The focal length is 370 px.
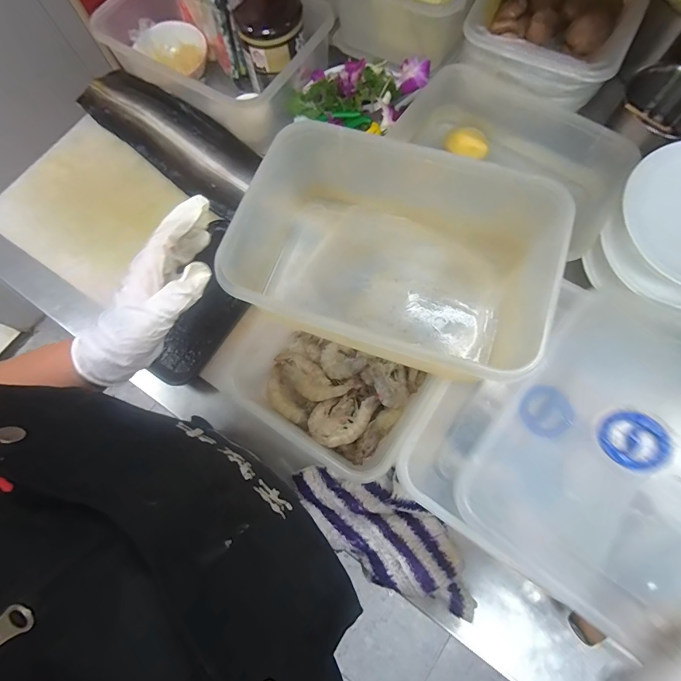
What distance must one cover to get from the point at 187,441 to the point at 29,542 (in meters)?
0.119

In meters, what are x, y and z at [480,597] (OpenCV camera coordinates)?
(0.164, 0.301, 0.438)

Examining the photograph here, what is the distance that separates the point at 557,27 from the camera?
0.603 metres

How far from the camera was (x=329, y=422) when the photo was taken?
46.4cm

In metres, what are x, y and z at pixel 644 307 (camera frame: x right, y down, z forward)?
(0.326, -0.035, 0.400)

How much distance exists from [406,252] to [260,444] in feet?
1.064

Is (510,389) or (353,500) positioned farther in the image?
(353,500)

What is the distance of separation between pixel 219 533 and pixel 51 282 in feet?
1.868

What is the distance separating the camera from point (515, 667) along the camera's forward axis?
0.423m

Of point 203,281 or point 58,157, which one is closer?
point 203,281

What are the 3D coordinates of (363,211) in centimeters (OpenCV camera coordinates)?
(3.0, -16.6, 48.0)

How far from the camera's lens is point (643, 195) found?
1.486 ft

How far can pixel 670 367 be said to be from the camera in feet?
1.242

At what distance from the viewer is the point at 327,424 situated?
463 mm

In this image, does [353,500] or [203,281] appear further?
[353,500]

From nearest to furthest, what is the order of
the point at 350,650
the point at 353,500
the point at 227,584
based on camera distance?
1. the point at 227,584
2. the point at 353,500
3. the point at 350,650

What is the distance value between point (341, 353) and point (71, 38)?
135.3 cm

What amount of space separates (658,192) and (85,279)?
2.653ft

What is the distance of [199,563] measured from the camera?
0.204m

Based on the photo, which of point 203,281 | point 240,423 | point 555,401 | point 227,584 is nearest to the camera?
point 227,584

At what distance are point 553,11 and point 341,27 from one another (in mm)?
334

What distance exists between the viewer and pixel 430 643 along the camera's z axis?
3.676 ft

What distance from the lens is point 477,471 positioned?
382mm
